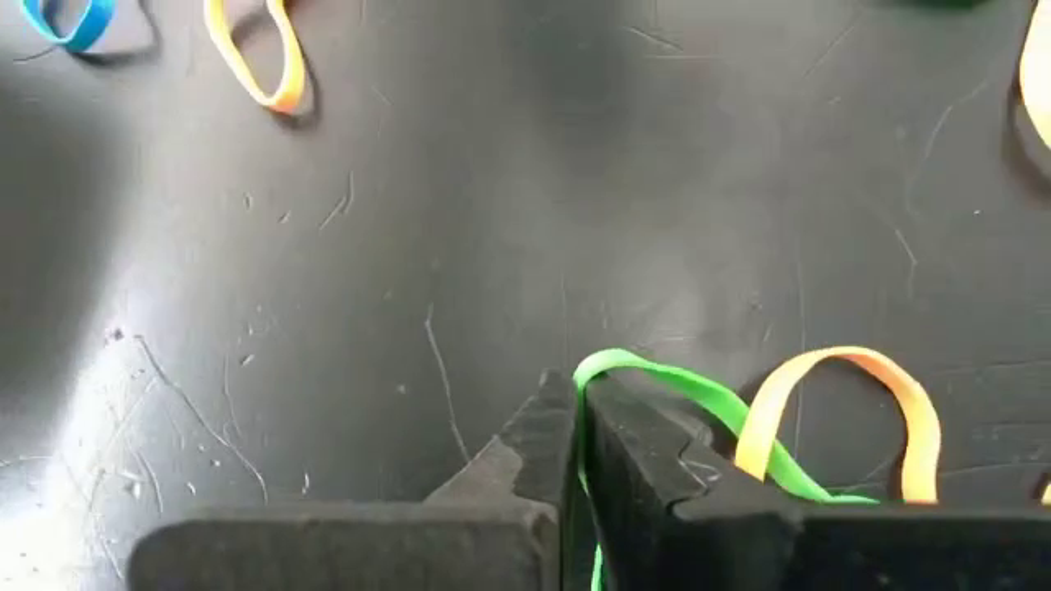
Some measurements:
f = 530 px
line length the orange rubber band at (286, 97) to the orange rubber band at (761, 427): 16 cm
